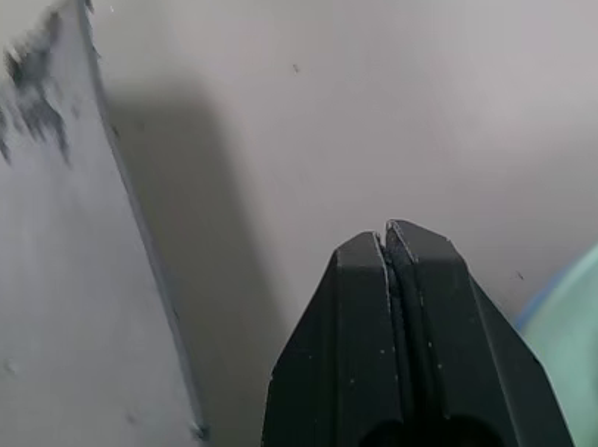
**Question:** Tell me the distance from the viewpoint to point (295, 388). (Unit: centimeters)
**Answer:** 6.3 centimeters

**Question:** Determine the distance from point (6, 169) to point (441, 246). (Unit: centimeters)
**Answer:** 10.1 centimeters

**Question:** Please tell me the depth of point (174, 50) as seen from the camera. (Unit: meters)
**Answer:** 0.151 meters

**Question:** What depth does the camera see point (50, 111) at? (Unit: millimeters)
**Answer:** 137 millimeters

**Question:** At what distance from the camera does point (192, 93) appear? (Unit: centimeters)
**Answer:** 14.8 centimeters

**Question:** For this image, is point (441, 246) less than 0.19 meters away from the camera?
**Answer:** yes

